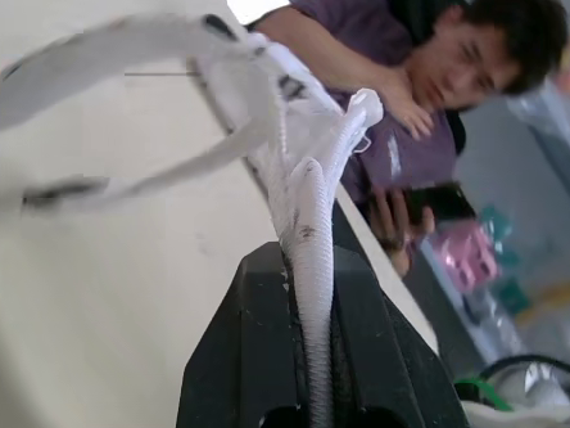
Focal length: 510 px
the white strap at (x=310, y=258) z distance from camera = 7.3 cm
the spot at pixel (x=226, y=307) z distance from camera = 7.1 cm
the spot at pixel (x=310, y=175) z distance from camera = 7.5 cm
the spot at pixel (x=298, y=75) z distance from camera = 11.7 cm
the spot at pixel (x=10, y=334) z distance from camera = 13.9 cm
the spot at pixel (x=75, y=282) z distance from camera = 17.1 cm
